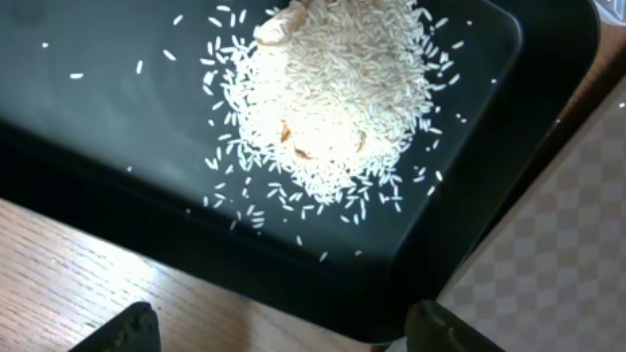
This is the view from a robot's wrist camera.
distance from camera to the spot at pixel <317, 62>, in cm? 20.5 cm.
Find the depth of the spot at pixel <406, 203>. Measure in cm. 24.6 cm.
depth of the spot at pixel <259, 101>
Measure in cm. 21.7 cm.
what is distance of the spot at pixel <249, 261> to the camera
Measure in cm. 23.3 cm.
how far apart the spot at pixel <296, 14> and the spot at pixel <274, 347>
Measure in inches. 7.6 in.
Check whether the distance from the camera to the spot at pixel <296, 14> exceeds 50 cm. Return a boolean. False
